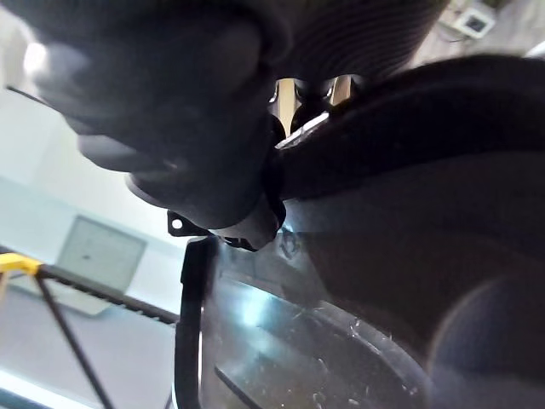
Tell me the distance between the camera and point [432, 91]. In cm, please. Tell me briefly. 6.7 cm from the camera.
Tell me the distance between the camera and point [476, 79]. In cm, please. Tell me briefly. 6.6 cm from the camera.
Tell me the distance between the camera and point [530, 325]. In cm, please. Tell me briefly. 7.0 cm from the camera.
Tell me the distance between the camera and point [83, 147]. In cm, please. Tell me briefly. 5.7 cm from the camera.
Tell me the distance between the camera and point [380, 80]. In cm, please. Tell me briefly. 7.0 cm from the camera.
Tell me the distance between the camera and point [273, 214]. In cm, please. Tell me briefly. 10.1 cm from the camera.
